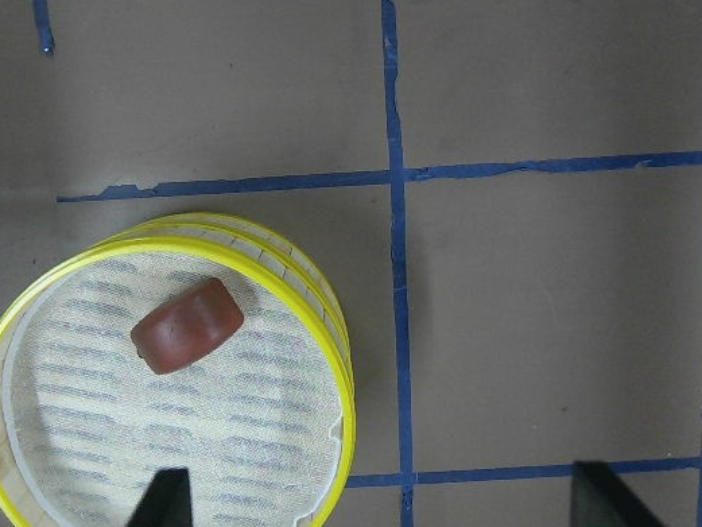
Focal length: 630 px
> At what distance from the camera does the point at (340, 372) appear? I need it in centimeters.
35.4 centimeters.
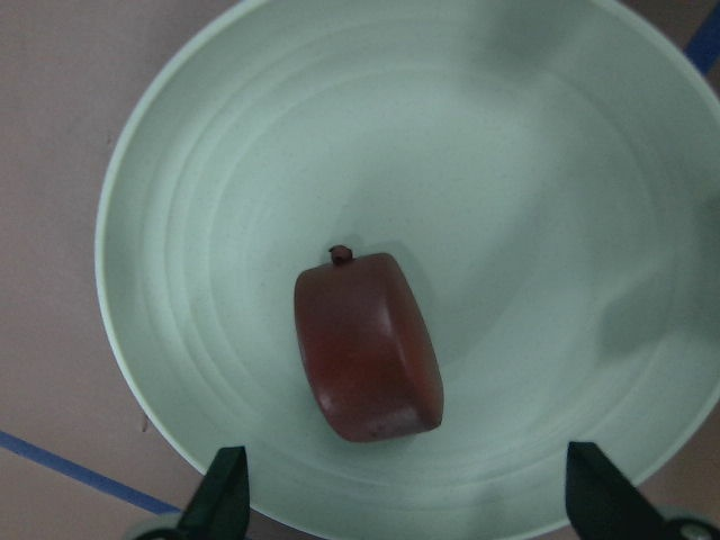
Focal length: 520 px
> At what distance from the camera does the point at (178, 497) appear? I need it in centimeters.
23.7 centimeters.
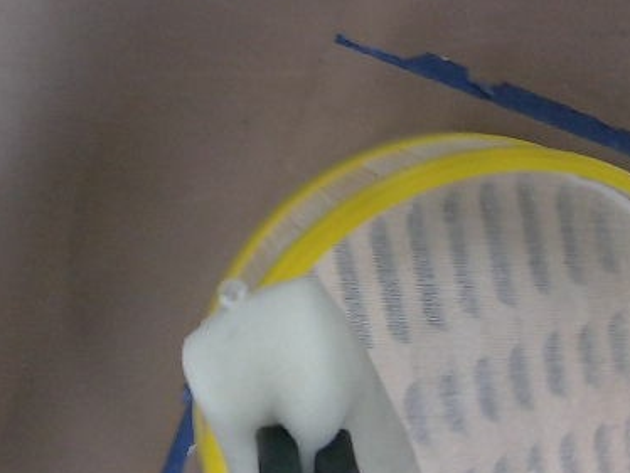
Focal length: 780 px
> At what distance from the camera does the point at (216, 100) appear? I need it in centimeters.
31.6 centimeters.
